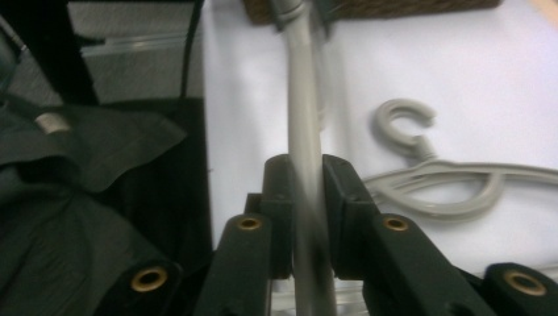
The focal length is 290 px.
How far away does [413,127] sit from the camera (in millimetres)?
299

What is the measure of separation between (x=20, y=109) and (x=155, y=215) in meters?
0.199

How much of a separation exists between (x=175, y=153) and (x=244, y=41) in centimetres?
16.5

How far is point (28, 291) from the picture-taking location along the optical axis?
238 millimetres

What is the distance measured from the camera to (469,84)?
337 millimetres

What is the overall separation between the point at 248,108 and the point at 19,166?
21.9 cm

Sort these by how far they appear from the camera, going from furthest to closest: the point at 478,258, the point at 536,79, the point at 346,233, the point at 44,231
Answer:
the point at 536,79
the point at 44,231
the point at 478,258
the point at 346,233

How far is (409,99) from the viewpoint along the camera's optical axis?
32.0 centimetres

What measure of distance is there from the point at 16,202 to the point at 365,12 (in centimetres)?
44.0

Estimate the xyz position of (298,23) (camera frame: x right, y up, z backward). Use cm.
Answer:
(1.1, 7.7, -16.1)

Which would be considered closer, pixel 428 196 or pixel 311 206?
pixel 311 206

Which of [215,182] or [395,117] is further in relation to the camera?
[395,117]

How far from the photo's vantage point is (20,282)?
0.781 ft

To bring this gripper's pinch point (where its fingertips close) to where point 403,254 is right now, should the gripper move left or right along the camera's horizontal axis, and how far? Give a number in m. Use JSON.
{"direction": "right", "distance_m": 0.017}

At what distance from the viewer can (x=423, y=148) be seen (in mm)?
266

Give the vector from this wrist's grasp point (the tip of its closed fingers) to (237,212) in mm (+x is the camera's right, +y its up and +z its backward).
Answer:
(-43, -38, -132)

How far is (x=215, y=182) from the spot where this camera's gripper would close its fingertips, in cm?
16.0

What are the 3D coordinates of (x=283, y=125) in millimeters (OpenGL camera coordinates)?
(6, 34, -294)

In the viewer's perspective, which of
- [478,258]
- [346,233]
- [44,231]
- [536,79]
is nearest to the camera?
[346,233]

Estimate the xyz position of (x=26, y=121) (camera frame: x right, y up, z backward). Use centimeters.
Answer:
(-27.7, 4.1, -31.2)

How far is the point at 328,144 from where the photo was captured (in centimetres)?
28.4

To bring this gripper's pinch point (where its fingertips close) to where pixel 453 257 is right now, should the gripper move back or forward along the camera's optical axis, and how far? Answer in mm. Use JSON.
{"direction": "forward", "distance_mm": 119}

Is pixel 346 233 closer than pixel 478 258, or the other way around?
pixel 346 233

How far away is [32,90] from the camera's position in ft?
3.791

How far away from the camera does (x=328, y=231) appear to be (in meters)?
0.087

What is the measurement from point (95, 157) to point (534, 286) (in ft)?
1.224

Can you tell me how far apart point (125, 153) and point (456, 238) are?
0.354m
